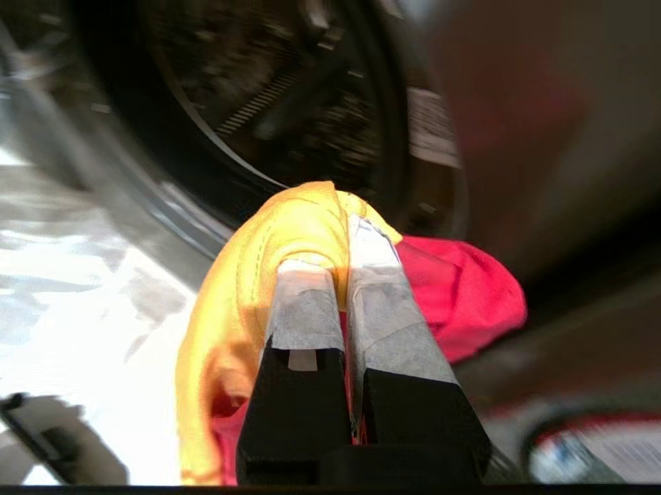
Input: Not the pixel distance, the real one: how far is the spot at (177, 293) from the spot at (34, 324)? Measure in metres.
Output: 0.295
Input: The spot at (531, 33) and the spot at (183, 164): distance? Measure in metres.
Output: 0.534
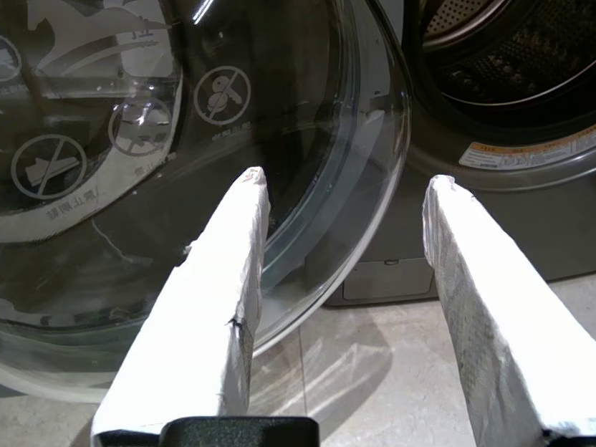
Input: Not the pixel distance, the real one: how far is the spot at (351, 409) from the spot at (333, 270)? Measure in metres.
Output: 0.491
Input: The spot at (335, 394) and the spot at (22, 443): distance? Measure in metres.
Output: 0.538
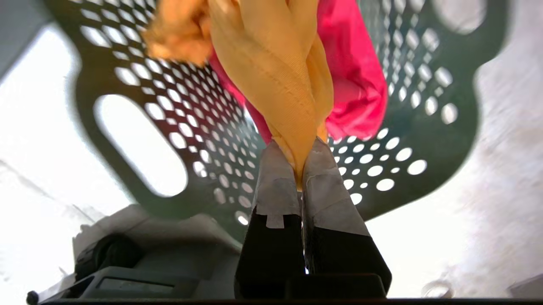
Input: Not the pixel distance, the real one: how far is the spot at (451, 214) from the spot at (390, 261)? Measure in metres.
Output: 0.198
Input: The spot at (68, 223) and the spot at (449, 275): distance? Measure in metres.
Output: 1.014
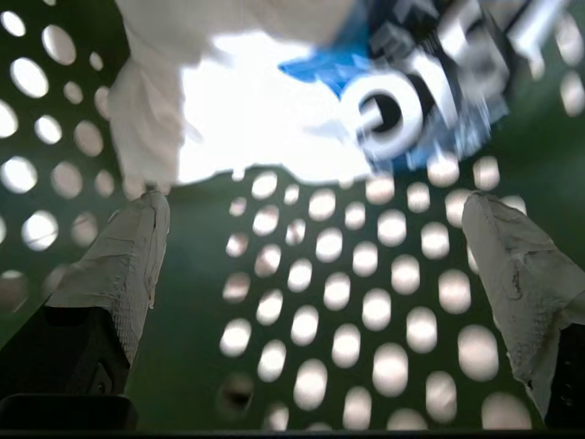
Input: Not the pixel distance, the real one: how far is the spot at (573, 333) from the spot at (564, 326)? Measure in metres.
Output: 0.002
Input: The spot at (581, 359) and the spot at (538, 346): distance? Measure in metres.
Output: 0.012
